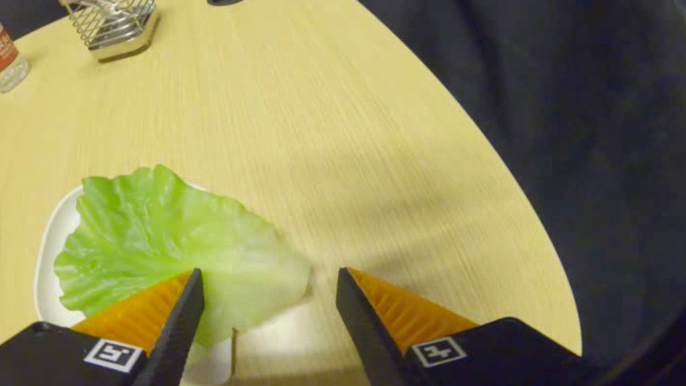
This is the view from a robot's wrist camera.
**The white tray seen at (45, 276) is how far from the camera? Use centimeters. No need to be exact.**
12

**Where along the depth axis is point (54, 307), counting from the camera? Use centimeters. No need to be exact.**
11

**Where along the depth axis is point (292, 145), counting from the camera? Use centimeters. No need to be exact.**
20

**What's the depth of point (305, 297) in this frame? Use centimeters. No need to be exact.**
15

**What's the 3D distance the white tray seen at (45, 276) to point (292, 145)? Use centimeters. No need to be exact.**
19

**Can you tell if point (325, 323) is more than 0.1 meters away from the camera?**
yes

